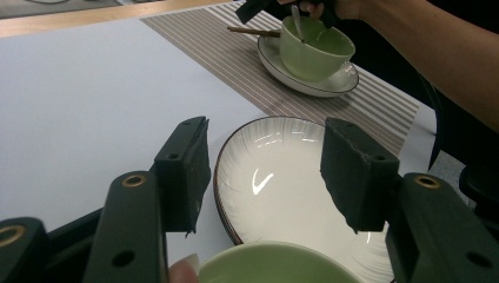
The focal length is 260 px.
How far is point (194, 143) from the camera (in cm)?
8.9
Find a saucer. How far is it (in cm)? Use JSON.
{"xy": [328, 89], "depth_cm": 40.9}
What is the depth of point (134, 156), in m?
0.25
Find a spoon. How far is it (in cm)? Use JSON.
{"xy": [297, 18], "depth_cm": 38.5}
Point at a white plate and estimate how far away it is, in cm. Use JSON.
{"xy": [277, 195], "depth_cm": 24.8}
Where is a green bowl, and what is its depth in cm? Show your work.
Location: (277, 265)
Edge pixels: (206, 262), (336, 262)
Apparent size = 336 - 206 = 130 px
Actual size ≈ 6.6 cm
Depth = focal length · actual size / apparent size = 260 · 6.6 / 130 = 13.2 cm
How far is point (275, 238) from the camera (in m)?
0.21
